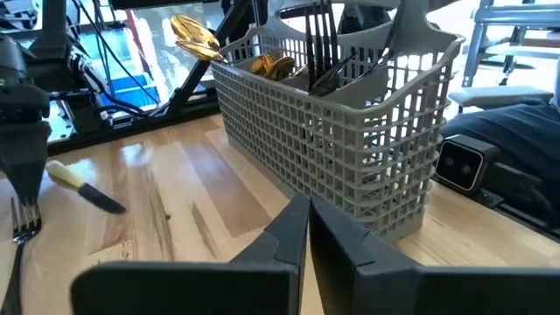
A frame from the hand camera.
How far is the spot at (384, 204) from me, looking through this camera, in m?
0.22 m

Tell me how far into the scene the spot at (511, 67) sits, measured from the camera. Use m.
2.36 m

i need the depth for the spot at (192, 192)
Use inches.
14 in

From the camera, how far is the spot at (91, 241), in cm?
28 cm

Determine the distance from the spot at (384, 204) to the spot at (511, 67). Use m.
2.95 m

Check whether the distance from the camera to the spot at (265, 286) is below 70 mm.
yes

